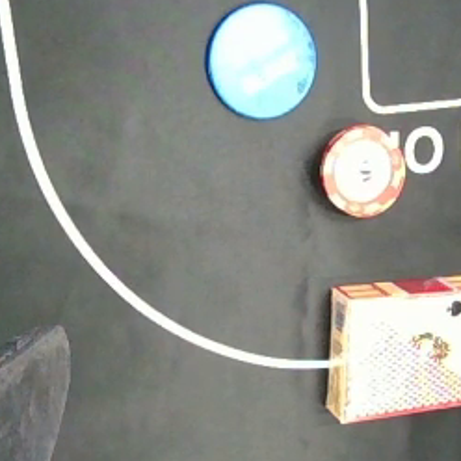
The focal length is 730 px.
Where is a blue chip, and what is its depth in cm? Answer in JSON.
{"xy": [259, 49], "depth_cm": 31.3}
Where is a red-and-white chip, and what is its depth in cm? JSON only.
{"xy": [363, 160], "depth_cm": 33.4}
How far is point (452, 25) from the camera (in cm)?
34.6
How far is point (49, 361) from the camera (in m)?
0.126
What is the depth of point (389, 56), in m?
0.339
